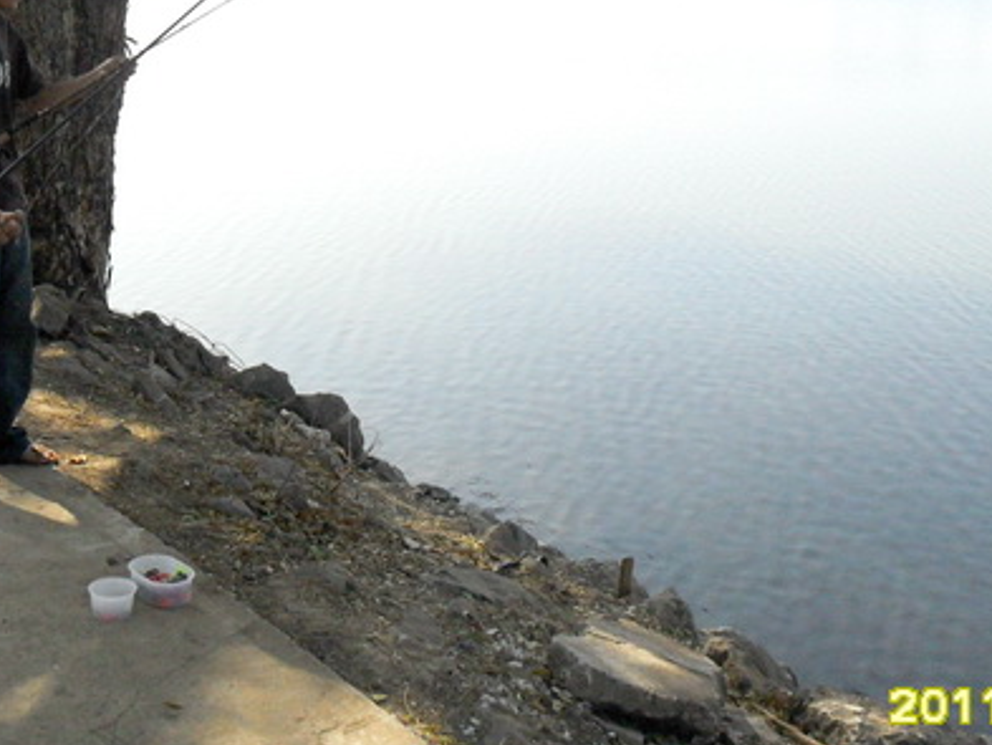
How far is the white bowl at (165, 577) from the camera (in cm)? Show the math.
Opposite edges: (128, 573), (196, 573)
Physical size ≈ 18.0 cm
Size in the image = 196 - 128 = 68 px
Focal length ≈ 1260 px
Depth = focal length * physical size / size in the image = 1260 * 18.0 / 68 = 333.5 cm
